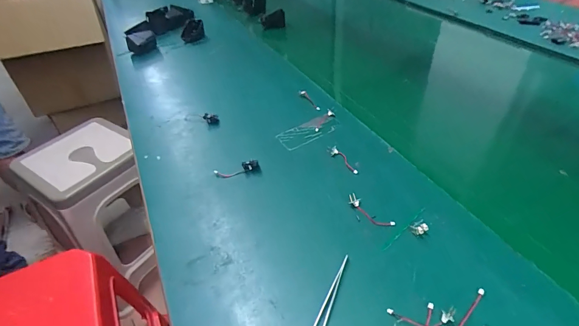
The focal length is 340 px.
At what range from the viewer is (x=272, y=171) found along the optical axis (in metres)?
0.496

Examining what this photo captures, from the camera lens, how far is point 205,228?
411 millimetres

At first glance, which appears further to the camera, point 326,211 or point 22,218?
point 22,218

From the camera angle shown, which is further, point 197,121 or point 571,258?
point 571,258

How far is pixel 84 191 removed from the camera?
956 millimetres

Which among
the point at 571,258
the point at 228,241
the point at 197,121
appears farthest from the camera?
the point at 571,258

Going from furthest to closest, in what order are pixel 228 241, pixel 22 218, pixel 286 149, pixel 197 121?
pixel 22 218
pixel 197 121
pixel 286 149
pixel 228 241

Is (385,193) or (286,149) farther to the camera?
(286,149)

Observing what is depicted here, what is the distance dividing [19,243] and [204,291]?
6.620ft

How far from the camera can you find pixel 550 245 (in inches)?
35.65

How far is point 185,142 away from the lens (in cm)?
56.1

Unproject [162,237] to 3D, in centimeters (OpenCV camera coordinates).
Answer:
(-14.9, 8.8, 39.9)

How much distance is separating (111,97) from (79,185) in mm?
779

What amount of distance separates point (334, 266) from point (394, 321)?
0.077 meters

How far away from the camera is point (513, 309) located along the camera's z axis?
0.313m

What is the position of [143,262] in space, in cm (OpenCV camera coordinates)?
(-49.6, 33.7, 115.0)

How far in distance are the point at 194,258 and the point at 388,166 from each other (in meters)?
0.280

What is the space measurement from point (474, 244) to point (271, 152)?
299mm

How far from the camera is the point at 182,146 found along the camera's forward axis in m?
0.552

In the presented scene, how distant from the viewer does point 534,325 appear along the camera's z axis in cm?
30.2

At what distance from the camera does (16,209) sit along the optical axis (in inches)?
72.28

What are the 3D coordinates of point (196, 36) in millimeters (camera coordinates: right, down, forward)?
(-278, -376, 1008)

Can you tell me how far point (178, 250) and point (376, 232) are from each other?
0.746ft
